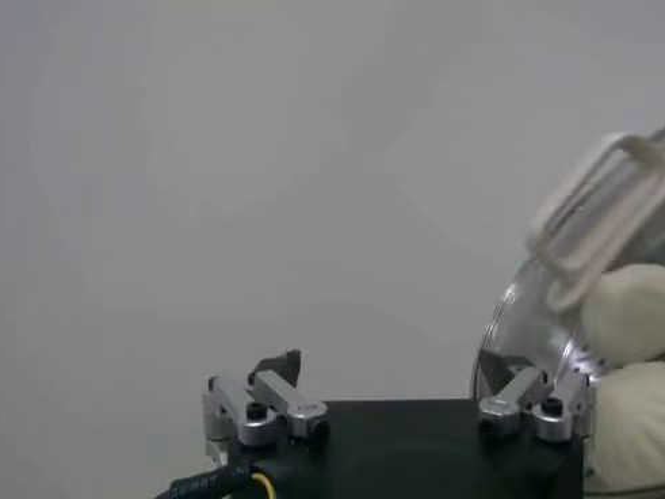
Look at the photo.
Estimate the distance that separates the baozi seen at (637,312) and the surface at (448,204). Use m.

Roughly 0.317 metres.

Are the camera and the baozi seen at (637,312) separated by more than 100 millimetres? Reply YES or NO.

YES.

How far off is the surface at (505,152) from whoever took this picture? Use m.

Roughly 0.567 metres.

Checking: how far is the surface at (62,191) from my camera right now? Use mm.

Roughly 589 millimetres.

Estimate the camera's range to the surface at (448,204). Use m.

Roughly 0.576 metres.

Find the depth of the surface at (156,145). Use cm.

Roughly 58.3 centimetres.

